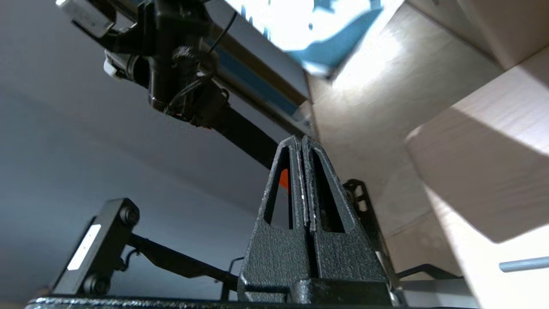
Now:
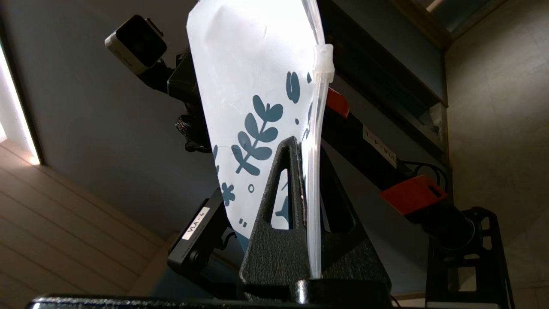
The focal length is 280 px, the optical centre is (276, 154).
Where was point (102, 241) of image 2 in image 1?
out of view
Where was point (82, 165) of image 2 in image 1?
out of view
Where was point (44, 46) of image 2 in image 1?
out of view
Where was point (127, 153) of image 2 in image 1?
out of view
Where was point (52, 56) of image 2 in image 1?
out of view
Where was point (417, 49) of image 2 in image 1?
[280, 55]
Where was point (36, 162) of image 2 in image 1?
out of view
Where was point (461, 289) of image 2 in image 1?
hidden
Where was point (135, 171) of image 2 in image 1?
out of view
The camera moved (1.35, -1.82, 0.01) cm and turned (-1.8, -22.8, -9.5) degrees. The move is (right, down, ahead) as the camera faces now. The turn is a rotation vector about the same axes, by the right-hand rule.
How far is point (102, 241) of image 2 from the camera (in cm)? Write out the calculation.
In image 1: out of view, so can't triangulate
Depth ≈ 184.6 cm
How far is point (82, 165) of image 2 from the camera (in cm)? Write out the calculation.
In image 1: out of view, so can't triangulate
Depth ≈ 166.7 cm
